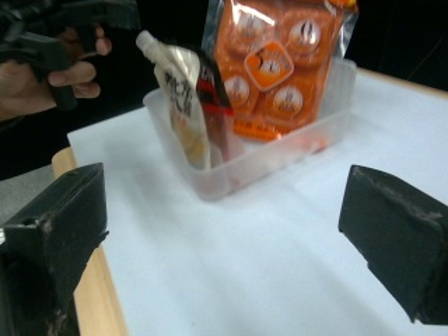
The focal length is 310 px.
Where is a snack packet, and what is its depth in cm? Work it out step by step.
Pixel: (185, 70)
Edges: (170, 102), (220, 81)
Size in pixels = √((220 - 170)² + (102 - 81)²) = 54 px
Real size ≈ 5.4 cm
Depth = focal length · real size / size in pixels = 310 · 5.4 / 54 = 31.0 cm
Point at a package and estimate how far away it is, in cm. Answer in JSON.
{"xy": [275, 39], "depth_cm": 37.5}
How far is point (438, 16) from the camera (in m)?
1.211
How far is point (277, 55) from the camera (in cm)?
37.6
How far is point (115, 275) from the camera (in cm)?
29.1
